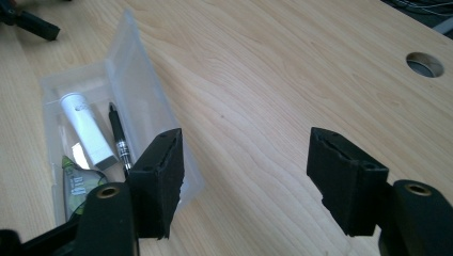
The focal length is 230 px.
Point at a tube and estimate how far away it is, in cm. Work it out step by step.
Location: (89, 128)
Edges: (78, 136), (97, 125)
Span in the image = √((97 - 78)² + (136 - 125)²) = 22 px
Real span ≈ 2.0 cm
Distance from the camera = focal length × real span / span in the image = 230 × 2.0 / 22 = 20.9 cm
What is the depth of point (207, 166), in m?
0.233
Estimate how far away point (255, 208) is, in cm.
21.4
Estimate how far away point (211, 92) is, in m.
0.280
